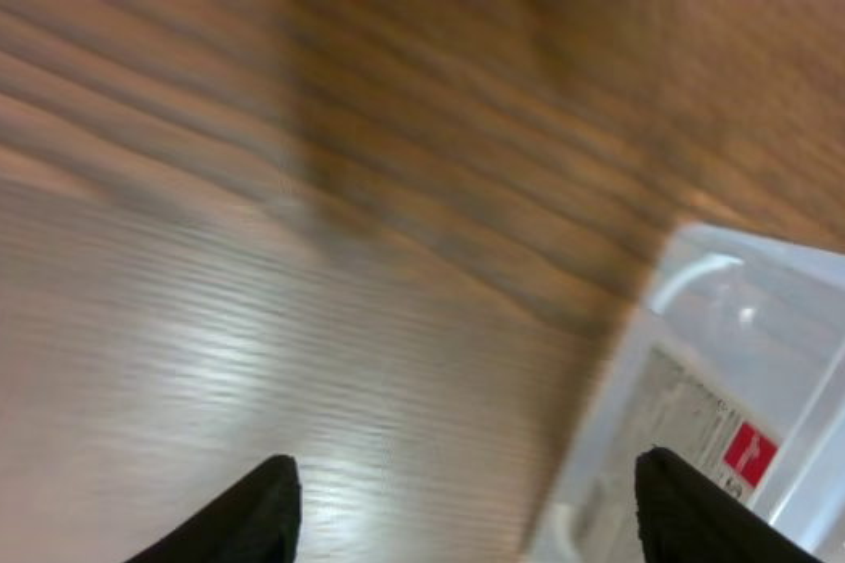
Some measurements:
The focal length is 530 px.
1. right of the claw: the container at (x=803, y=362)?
Yes
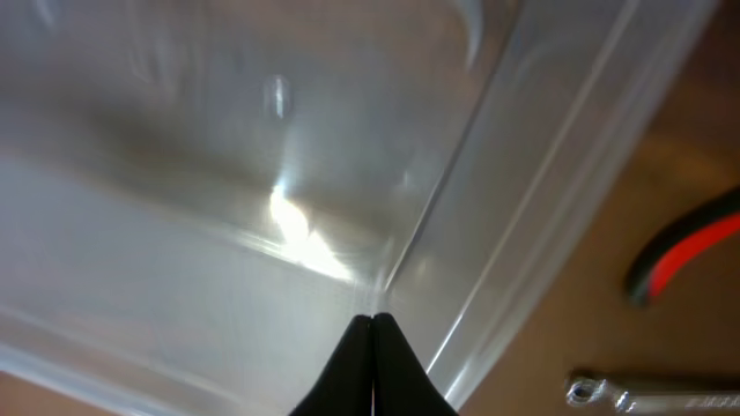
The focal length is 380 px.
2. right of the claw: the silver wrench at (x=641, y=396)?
Yes
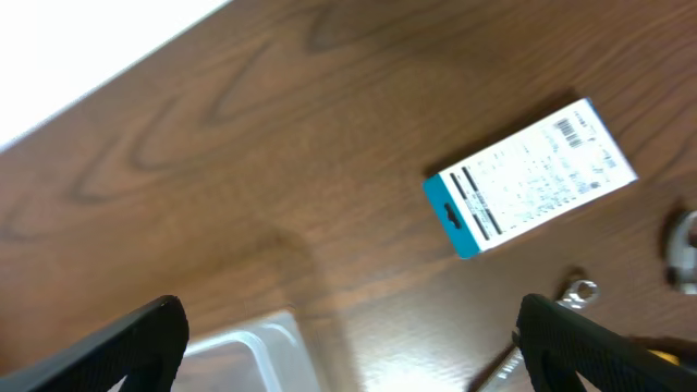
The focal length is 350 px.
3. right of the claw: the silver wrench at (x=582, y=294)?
Yes
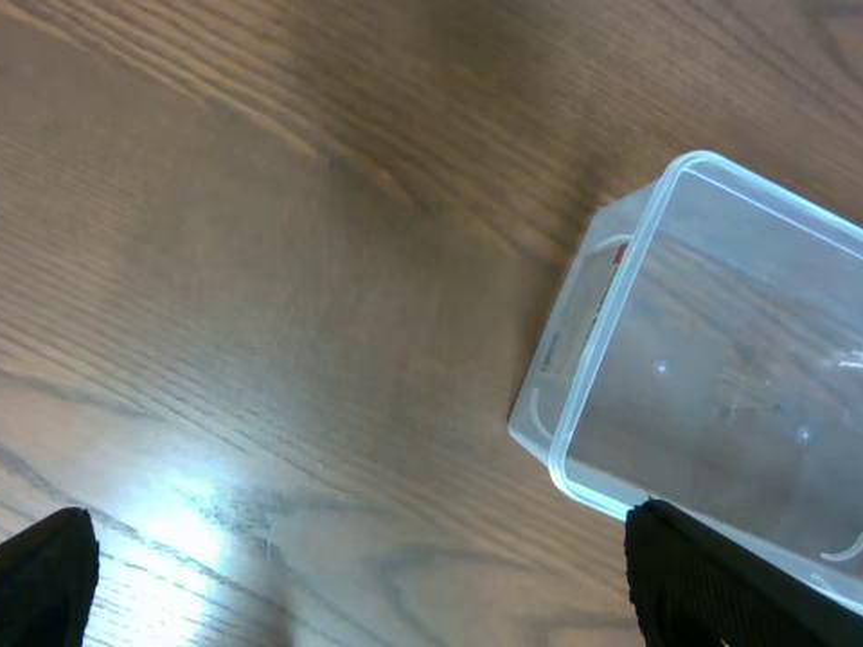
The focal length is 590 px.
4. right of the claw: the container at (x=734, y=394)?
Yes
